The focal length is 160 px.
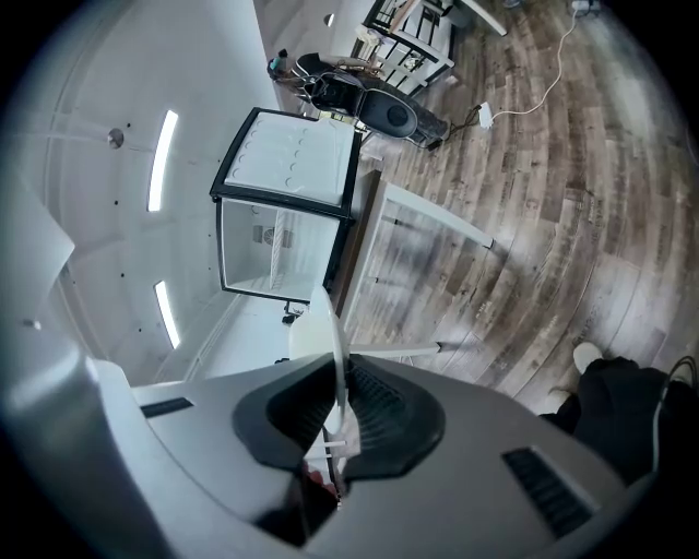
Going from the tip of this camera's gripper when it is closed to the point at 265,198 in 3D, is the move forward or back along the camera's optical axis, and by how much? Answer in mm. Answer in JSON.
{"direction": "forward", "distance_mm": 338}

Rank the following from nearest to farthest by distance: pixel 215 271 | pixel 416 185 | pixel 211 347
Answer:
pixel 416 185, pixel 211 347, pixel 215 271

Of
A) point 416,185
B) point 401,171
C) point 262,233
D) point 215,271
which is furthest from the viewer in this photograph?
point 215,271

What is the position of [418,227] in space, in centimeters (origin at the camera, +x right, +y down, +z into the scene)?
(61.8, -42.6, 135.2)

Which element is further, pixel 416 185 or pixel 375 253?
pixel 375 253

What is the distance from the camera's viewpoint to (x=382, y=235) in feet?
6.46

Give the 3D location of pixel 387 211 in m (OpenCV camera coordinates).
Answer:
(0.471, -0.788, 1.897)

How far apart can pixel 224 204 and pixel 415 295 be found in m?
1.33

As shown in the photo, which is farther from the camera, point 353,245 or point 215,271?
point 215,271

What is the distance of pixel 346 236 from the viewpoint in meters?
0.61

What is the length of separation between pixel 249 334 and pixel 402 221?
16.291 ft

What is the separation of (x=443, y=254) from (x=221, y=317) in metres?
5.66

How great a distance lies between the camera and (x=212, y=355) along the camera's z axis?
11.123 feet

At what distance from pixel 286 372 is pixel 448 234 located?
49.43 inches

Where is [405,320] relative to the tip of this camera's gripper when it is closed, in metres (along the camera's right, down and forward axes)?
(0.496, 0.326, 1.231)

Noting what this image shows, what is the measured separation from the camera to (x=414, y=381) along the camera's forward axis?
0.236ft

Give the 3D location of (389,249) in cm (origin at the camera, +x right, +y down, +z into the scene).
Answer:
(45.6, -29.6, 178.8)

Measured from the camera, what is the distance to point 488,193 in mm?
741

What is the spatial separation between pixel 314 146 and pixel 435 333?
48.32 inches

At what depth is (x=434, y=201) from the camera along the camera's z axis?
1187 mm

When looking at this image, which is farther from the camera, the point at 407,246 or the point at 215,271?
the point at 215,271

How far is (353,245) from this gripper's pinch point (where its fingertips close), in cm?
45.7

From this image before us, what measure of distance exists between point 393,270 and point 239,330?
484.4 cm

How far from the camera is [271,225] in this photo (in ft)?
2.38

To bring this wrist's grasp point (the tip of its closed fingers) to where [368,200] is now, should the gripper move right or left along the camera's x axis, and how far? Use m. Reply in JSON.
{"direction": "right", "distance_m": 0.070}

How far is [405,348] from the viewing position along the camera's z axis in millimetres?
858

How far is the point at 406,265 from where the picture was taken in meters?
1.45
